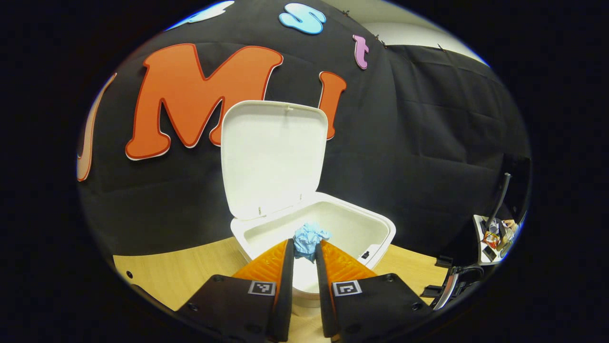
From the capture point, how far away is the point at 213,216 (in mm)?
371

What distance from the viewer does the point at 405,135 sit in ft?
2.24

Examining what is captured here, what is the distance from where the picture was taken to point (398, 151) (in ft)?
2.37

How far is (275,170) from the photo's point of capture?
0.793ft

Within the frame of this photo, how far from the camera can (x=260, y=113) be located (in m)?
0.18

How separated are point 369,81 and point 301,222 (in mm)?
839

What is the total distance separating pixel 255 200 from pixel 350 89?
64.1 cm

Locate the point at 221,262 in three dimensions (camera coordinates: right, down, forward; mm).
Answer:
(-255, 307, 345)

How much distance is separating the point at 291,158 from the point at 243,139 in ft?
0.31

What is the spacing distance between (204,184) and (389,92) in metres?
1.01

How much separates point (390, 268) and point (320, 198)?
39.6 centimetres

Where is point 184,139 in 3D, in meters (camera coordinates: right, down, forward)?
(-0.257, -0.085, 0.247)

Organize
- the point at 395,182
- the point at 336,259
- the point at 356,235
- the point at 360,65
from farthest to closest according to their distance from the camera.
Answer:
the point at 395,182
the point at 360,65
the point at 356,235
the point at 336,259

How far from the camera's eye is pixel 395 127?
74.2 centimetres

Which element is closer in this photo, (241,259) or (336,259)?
(336,259)

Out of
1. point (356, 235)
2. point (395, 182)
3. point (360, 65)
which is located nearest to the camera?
point (356, 235)

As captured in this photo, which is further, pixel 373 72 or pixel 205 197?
pixel 373 72

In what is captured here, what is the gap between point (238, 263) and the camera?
1.197 feet

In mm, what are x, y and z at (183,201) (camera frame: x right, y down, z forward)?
(-301, 75, 290)

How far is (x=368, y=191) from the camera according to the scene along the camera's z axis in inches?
31.58

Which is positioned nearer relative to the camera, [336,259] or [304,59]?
[336,259]

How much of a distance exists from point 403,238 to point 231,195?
3.101ft

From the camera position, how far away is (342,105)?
562 mm
